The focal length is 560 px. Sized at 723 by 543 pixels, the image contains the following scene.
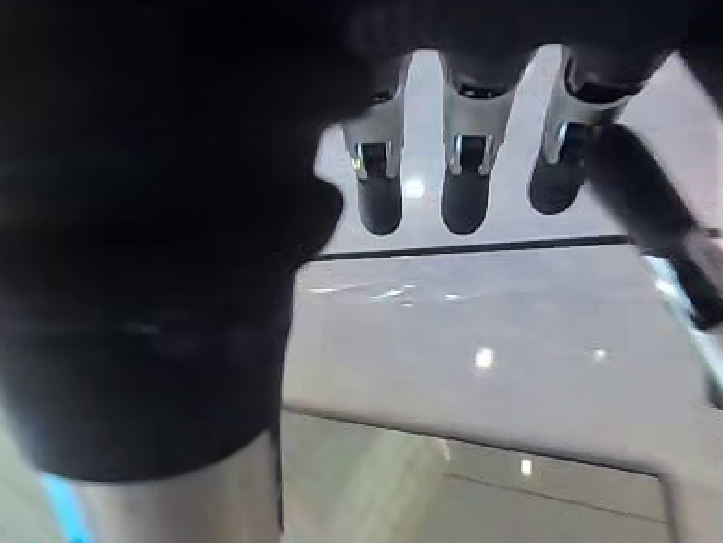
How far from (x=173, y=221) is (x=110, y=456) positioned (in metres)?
0.025

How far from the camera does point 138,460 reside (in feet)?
0.185

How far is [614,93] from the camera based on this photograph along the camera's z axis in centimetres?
11.3

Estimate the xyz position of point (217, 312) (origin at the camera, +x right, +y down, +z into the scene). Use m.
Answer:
(-0.014, 0.004, 0.054)

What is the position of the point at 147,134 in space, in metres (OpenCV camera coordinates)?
(-0.018, -0.011, 0.050)

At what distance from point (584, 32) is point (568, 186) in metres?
0.080

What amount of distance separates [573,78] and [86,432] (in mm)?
94

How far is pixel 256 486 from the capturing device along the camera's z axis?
6.2 centimetres

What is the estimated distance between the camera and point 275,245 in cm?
5.8

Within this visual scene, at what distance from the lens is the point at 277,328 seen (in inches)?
2.38

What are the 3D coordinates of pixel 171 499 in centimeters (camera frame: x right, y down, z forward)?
(-2.1, 2.4, 5.8)

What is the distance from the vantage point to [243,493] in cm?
6.1

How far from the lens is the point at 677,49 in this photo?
0.088m

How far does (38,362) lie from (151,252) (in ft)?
0.047

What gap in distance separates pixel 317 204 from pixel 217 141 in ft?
0.042

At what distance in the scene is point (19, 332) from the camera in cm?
5.0

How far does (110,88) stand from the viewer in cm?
4.8
